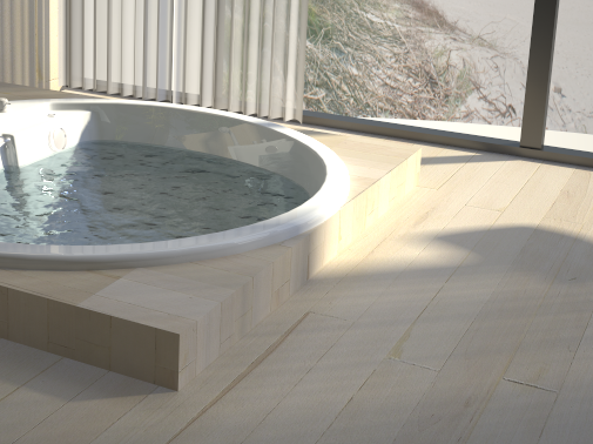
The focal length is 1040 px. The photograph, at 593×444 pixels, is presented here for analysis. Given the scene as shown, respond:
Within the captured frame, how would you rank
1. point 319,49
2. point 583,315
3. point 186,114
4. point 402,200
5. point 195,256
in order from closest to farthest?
point 195,256 → point 583,315 → point 402,200 → point 186,114 → point 319,49

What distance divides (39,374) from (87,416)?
0.20 metres

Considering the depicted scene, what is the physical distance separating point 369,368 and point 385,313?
0.29 meters

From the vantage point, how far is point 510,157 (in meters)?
3.93

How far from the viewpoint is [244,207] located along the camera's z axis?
3.16 meters

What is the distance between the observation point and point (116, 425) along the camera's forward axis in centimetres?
199

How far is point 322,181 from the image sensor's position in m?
3.11

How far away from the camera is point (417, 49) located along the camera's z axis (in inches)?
549

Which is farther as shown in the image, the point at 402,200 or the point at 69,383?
the point at 402,200

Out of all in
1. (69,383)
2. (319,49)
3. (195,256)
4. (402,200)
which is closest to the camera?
(69,383)

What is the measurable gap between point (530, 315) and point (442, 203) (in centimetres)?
82

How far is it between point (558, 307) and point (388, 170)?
0.77 m

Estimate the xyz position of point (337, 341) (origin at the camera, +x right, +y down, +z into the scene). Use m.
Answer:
(0.09, 0.26, 2.39)

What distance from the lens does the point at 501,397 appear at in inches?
86.9

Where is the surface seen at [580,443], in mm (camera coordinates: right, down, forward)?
(522, 405, 2065)

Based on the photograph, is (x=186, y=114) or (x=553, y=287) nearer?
(x=553, y=287)

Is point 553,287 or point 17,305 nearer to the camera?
point 17,305

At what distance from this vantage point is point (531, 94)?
387 centimetres

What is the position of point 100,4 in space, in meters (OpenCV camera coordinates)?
(-0.84, -0.93, 4.36)

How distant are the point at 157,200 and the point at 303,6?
1237 millimetres

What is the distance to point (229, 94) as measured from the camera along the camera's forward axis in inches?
165

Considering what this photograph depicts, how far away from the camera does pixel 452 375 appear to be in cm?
228

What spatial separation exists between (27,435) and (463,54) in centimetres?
1259
